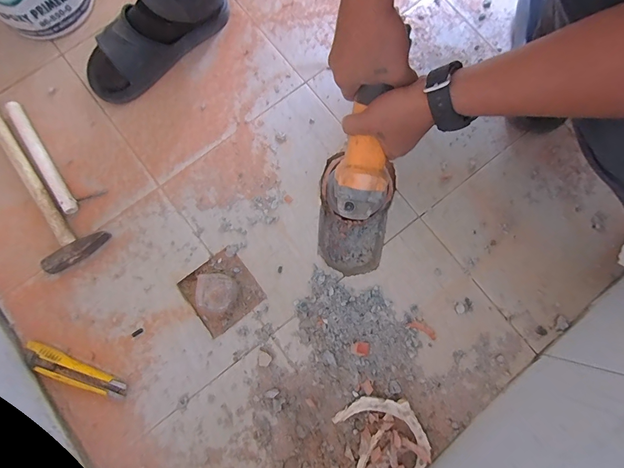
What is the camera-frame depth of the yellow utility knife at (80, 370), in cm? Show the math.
Edges: (25, 350), (126, 390)
Real span across the view ≈ 15.8 cm
Span in the image = sqrt((126 - 25)^2 + (390 - 350)^2) = 109 px
Focal length ≈ 340 px
Distance = focal length * real span / span in the image = 340 * 15.8 / 109 = 49.3 cm
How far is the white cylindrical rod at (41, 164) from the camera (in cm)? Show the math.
Edges: (8, 102), (73, 213)
Real span across the view ≈ 20.3 cm
Span in the image = sqrt((73 - 8)^2 + (213 - 102)^2) = 129 px
Distance = focal length * real span / span in the image = 340 * 20.3 / 129 = 53.5 cm
